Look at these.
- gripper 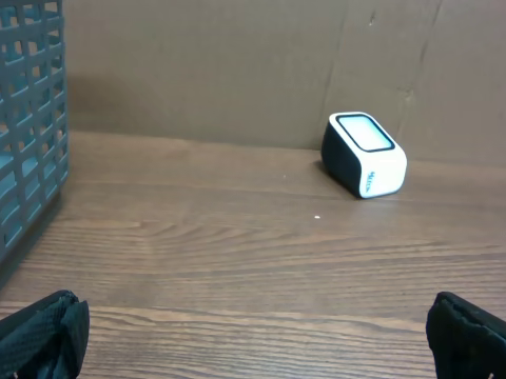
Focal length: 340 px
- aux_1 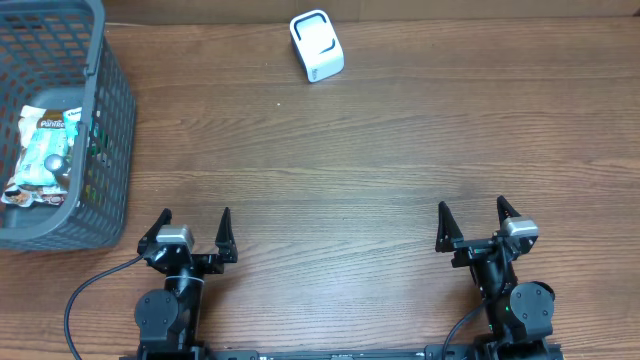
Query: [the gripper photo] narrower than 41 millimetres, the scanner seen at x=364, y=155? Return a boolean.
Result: False
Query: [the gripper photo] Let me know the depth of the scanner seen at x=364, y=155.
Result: Close to 475 millimetres.
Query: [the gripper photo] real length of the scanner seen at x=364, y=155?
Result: Approximately 146 millimetres.
